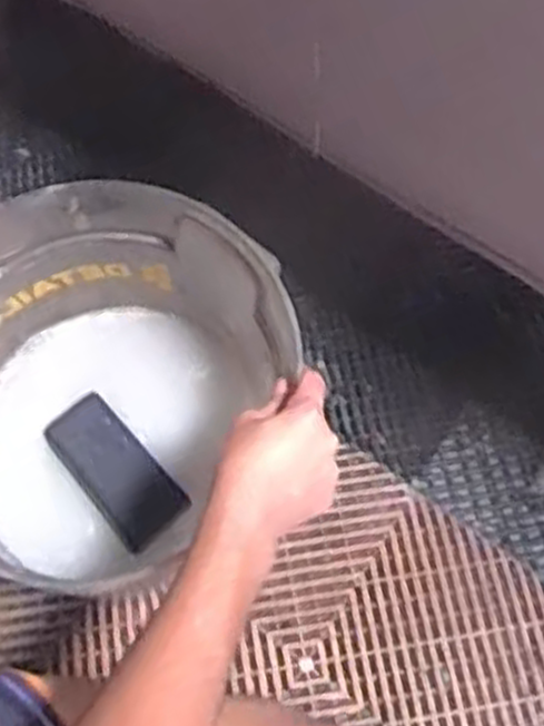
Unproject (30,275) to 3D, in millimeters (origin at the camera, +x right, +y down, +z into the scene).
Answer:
(-213, -77, 776)

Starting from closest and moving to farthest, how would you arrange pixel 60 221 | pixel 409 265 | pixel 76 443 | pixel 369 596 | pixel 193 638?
1. pixel 193 638
2. pixel 60 221
3. pixel 76 443
4. pixel 369 596
5. pixel 409 265

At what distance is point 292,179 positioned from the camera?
3.373 feet

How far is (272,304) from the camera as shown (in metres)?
0.72

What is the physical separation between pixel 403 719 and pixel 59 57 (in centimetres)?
79.4

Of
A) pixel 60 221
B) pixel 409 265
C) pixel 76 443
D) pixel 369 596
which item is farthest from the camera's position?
pixel 409 265

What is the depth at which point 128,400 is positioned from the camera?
2.749ft

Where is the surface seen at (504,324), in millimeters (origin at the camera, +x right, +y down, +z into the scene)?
(252, -44, 983)

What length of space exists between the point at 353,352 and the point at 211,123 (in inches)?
12.51

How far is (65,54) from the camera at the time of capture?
3.369 feet

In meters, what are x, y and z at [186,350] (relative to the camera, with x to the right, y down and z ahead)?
(-0.083, -0.014, 0.865)

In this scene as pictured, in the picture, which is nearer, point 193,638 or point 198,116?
point 193,638

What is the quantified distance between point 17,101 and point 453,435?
25.19 inches

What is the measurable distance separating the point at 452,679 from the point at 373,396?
277mm

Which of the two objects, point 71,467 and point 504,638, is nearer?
point 71,467

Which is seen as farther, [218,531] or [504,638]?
[504,638]

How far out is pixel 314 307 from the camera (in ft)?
3.29

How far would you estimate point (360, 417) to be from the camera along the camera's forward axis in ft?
3.18

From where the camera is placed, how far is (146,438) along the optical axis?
81.9cm

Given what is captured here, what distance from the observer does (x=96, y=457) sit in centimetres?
80.8

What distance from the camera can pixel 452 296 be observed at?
993mm

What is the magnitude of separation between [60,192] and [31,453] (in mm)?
245

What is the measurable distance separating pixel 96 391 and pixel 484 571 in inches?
16.40
